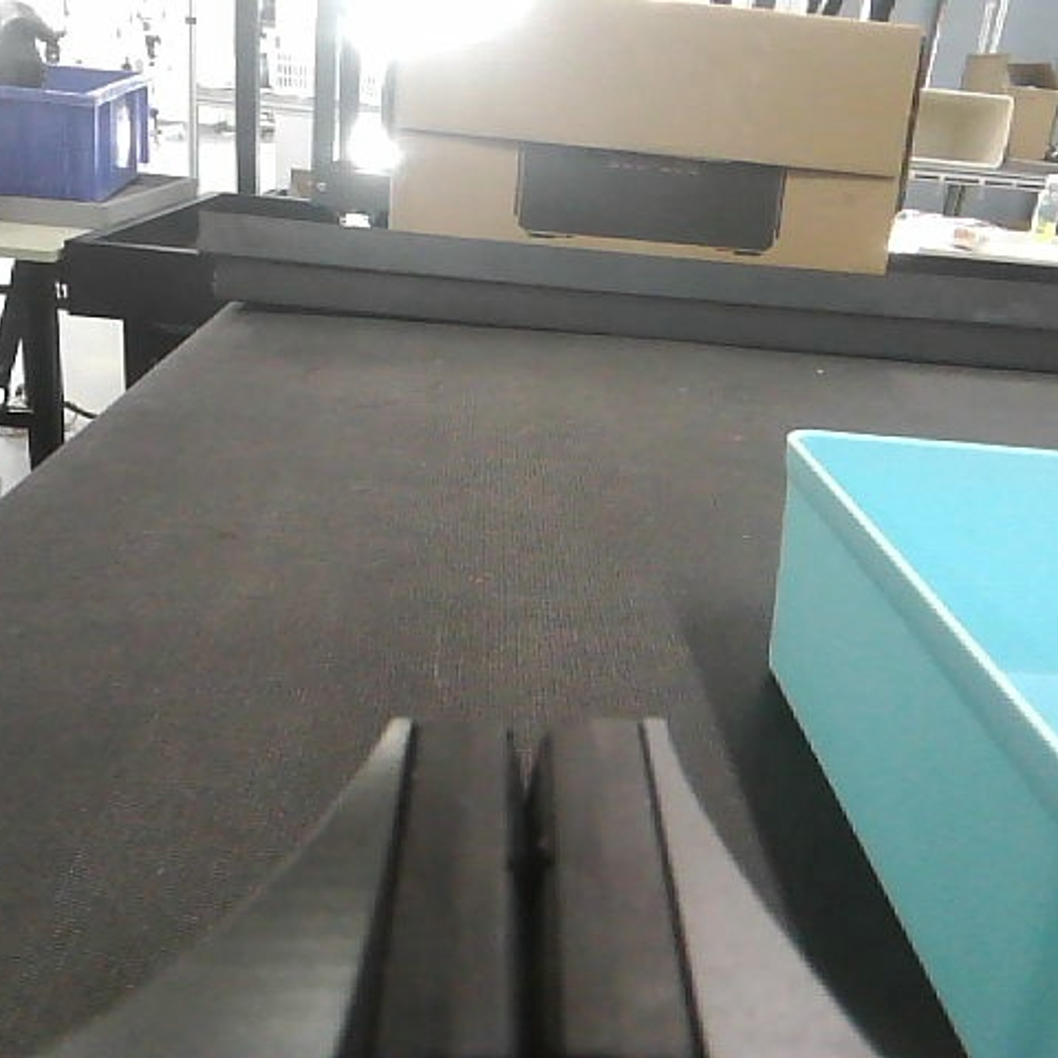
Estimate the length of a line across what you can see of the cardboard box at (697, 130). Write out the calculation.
Actual size ≈ 46.0 cm
Endpoints: (396, 101), (909, 152)
Size in the image = sqrt((909 - 396)^2 + (152 - 101)^2) = 516 px
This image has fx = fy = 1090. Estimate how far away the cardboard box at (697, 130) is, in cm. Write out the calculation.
Distance from the camera = focal length * actual size / size in the image = 1090 * 46.0 / 516 = 97.2 cm
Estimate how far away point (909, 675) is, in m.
0.31
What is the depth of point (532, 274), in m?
1.02
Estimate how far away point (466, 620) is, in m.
0.49
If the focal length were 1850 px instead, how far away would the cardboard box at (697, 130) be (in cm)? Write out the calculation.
Distance from the camera = focal length * actual size / size in the image = 1850 * 46.0 / 516 = 164.9 cm
